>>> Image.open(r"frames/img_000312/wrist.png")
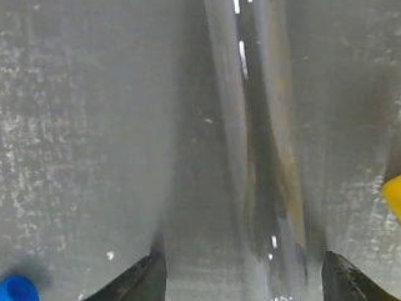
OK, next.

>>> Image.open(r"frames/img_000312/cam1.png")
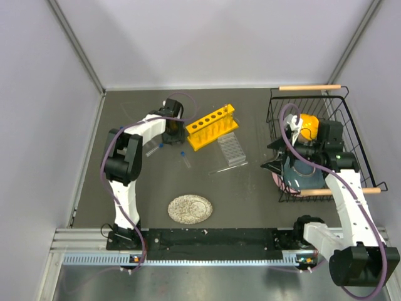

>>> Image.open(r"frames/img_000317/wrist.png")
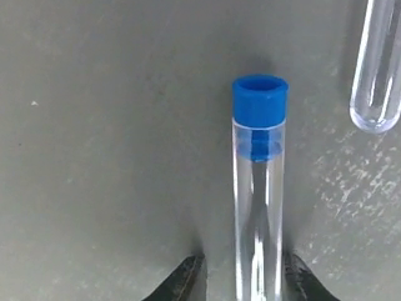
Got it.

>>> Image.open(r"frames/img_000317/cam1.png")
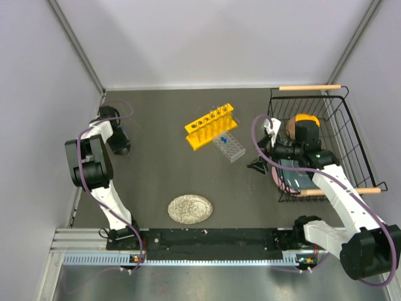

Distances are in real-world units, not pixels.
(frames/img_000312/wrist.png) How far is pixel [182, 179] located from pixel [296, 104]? 0.037 m
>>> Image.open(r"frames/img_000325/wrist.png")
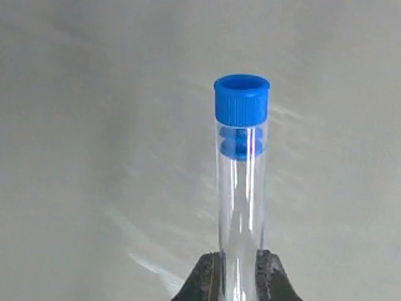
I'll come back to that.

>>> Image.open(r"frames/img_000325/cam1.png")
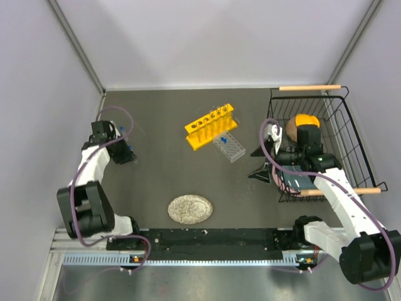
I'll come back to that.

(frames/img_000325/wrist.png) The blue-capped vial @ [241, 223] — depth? 0.133 m
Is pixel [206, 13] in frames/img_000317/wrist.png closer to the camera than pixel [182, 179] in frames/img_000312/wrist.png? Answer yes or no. yes
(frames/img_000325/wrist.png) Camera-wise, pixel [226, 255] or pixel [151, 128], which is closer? pixel [226, 255]
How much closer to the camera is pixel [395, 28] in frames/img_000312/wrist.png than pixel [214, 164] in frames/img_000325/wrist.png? 0.092 m
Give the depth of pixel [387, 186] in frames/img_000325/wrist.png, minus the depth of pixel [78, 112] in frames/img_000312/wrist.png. 0.112 m
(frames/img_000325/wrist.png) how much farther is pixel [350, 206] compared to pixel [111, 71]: 0.050 m
